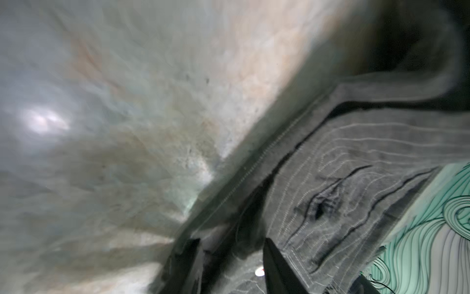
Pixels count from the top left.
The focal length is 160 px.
> How far away from the viewer does the cloth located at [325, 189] sit? In millimeters, please.
112 mm
> In the photo, does the cloth appear to the left of the hand?
No
> In the gripper's own coordinates, how far up or down is the cloth from its approach axis? In millimeters, please.
Up by 16 mm
